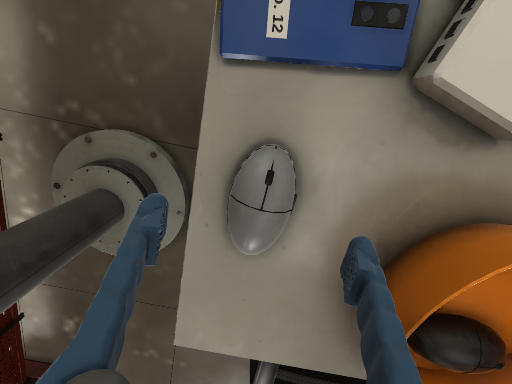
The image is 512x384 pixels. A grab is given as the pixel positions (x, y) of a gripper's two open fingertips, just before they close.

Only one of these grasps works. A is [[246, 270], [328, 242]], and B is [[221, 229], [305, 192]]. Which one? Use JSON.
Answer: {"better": "B", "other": "misses"}

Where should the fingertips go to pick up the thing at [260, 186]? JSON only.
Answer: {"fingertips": [[218, 195], [304, 206]]}

